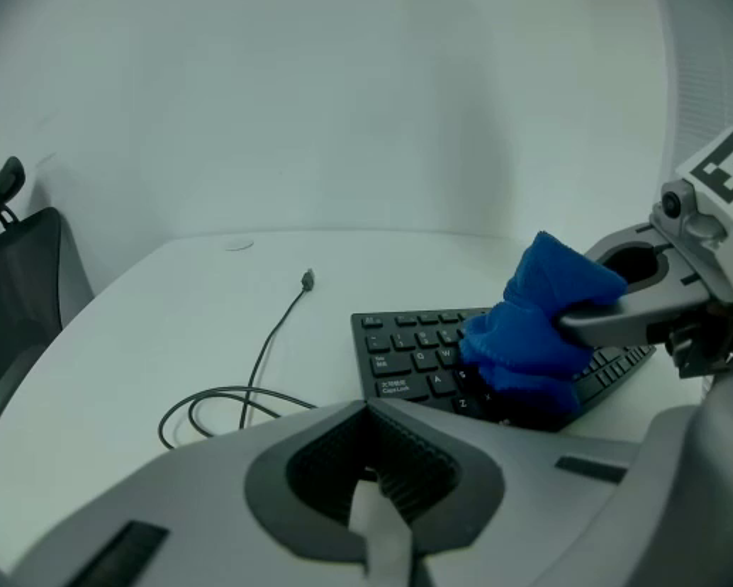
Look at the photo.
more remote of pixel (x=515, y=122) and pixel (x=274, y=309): Pixel (x=515, y=122).
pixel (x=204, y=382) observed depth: 14.1 centimetres.
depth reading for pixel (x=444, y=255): 37.8 centimetres.
